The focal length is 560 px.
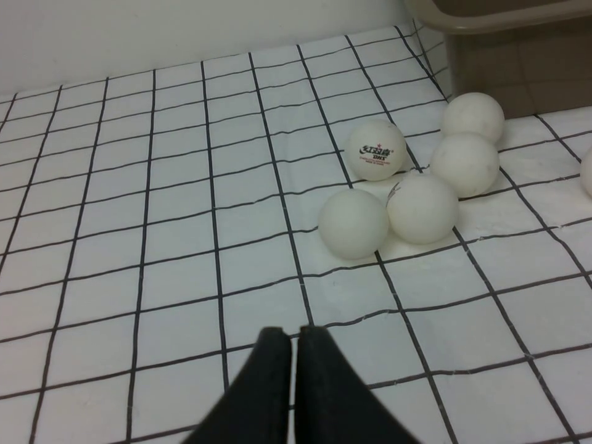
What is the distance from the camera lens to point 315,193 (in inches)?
14.25

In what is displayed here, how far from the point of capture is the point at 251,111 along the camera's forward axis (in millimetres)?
461

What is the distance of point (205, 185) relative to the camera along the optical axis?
38.7 cm

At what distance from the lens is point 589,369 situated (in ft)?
0.82

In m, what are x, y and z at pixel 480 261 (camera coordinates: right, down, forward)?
(0.100, 0.021, 0.305)

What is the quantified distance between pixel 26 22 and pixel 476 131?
1.402 feet

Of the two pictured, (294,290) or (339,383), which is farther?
(294,290)

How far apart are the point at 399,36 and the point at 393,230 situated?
0.944 ft

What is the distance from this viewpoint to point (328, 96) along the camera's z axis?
463 millimetres

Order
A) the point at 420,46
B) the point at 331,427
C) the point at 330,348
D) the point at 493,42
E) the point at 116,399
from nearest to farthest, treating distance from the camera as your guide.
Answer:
the point at 331,427 < the point at 330,348 < the point at 116,399 < the point at 493,42 < the point at 420,46

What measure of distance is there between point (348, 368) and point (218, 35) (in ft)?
1.67

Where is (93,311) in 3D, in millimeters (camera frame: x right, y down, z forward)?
(-112, 50, 305)

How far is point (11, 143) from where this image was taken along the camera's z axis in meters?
0.47

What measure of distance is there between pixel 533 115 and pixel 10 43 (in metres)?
0.48

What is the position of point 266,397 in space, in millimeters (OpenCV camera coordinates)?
(-5, 27, 85)

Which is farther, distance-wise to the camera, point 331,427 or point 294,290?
point 294,290

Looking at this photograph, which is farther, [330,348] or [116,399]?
[116,399]

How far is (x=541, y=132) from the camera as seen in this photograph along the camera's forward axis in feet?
1.28

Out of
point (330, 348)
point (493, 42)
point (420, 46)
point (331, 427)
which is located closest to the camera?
point (331, 427)

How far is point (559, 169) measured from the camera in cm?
35.7

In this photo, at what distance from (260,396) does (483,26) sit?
0.31 metres

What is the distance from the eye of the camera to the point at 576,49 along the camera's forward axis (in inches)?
14.10

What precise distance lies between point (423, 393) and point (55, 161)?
334mm
